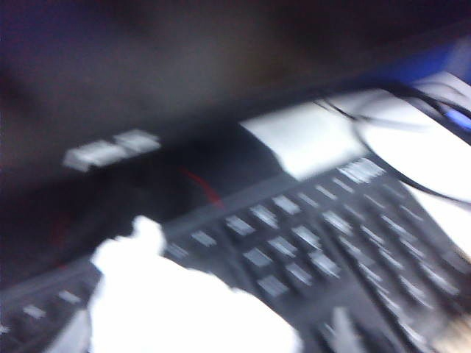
How far is the fingertip position from the keyboard at 342,238?
[A] 5.6 in
[B] 18.3 in
[C] 3.1 in
[D] 10.1 in
A
